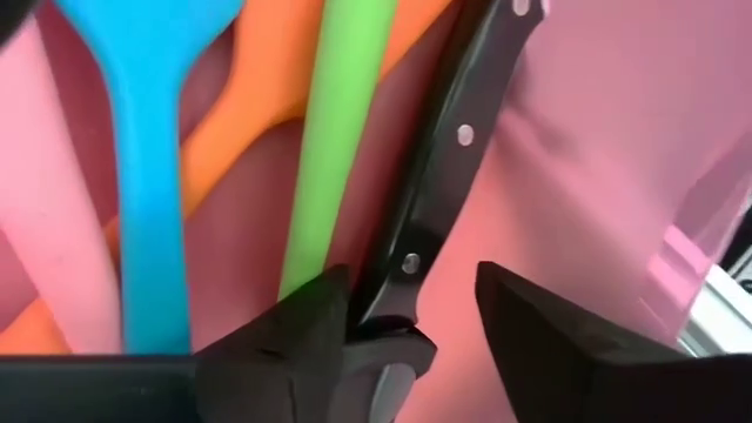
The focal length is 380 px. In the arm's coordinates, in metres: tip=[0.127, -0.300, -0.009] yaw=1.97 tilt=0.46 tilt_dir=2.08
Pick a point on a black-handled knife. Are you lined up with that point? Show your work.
Black-handled knife: pixel (452, 141)
Going straight down, the gripper lands at: (404, 274)
Gap right in the image ~ 0.016 m
Gap up in the image ~ 0.038 m
Image right, in the arm's axes = (cos(yaw), sin(yaw)) = (cos(1.97), sin(1.97)) = (-0.389, 0.921)
Image up, in the arm's axes = (-sin(yaw), cos(yaw)) = (-0.921, -0.389)
Move = gap right * image right + gap up * image up = 0.016 * (-0.389, 0.921) + 0.038 * (-0.921, -0.389) = (-0.041, 0.000) m
New position = tip + move = (0.127, -0.300) + (-0.041, 0.000) = (0.086, -0.300) m
Length of the move = sqrt((-0.041)**2 + 0.000**2) = 0.041 m
Lined up (within 0.02 m)? 0.041 >= 0.02, so no
